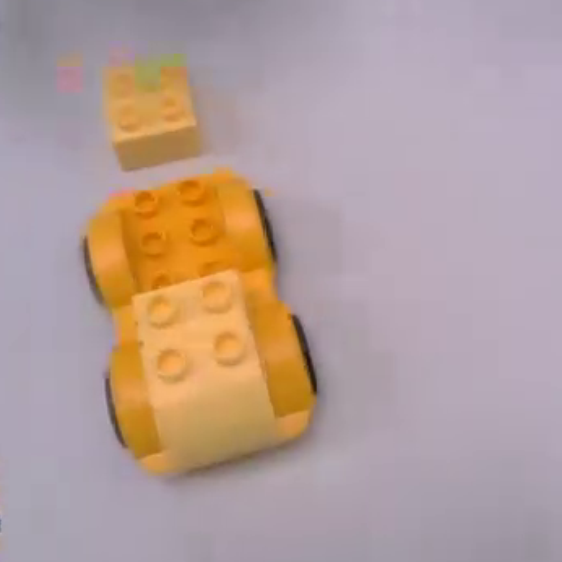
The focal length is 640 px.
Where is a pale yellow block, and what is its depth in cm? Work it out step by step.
Position in the image: (202, 366)
Edges: (180, 285), (227, 459)
Span in pixels = sqrt((227 - 180)**2 + (459 - 285)**2) = 180 px
Physical span ~ 5.1 cm
Distance from the camera = focal length * physical span / span in pixels = 640 * 5.1 / 180 = 18.1 cm
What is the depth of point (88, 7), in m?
0.28
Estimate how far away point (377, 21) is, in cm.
27.6
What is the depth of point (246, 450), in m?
0.18
